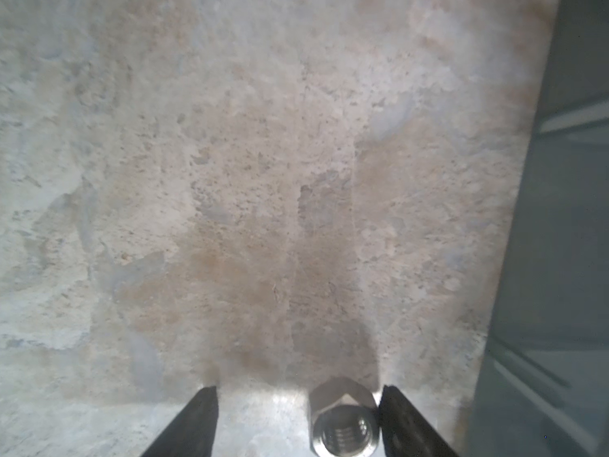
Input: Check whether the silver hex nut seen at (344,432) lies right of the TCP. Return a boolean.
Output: True
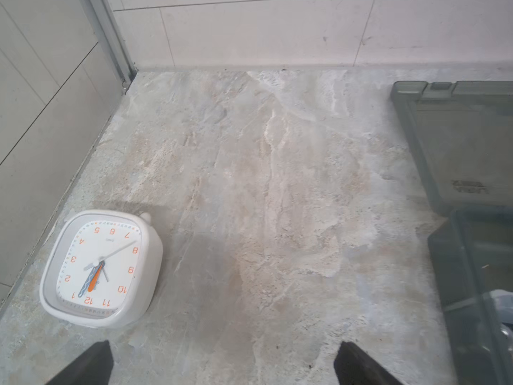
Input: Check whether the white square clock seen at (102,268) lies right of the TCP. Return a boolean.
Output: False
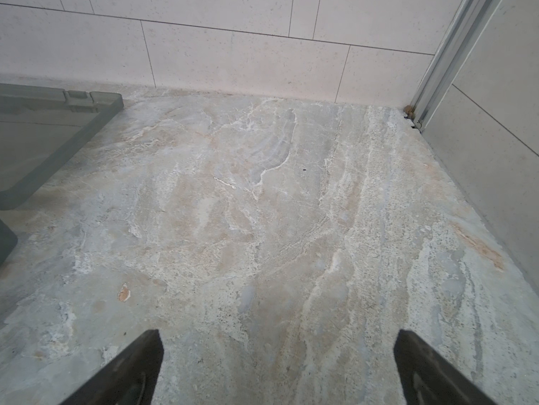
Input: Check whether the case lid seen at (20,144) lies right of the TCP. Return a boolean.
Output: False
